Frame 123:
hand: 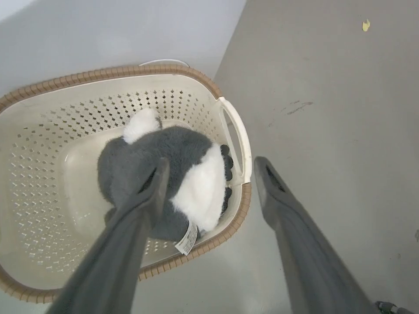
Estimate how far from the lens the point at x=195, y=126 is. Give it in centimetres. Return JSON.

{"value_cm": 37.5}

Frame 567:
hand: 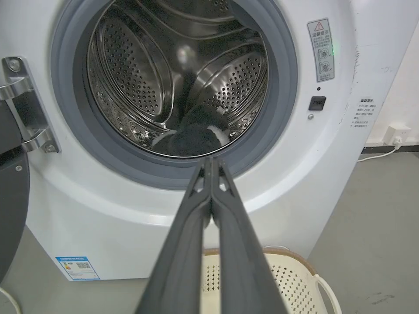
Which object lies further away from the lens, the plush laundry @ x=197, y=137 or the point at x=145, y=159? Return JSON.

{"value": "plush laundry @ x=197, y=137"}

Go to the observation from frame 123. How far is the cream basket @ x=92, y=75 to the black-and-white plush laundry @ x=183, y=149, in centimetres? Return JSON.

{"value_cm": 14.3}

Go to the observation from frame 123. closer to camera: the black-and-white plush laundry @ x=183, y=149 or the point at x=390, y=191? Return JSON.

{"value": "black-and-white plush laundry @ x=183, y=149"}

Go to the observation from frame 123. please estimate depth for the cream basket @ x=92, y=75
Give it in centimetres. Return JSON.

{"value_cm": 25.6}

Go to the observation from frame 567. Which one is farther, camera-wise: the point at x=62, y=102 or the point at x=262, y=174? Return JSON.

{"value": "point at x=262, y=174"}

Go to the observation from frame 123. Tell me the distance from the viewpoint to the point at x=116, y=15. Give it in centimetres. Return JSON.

{"value_cm": 19.5}

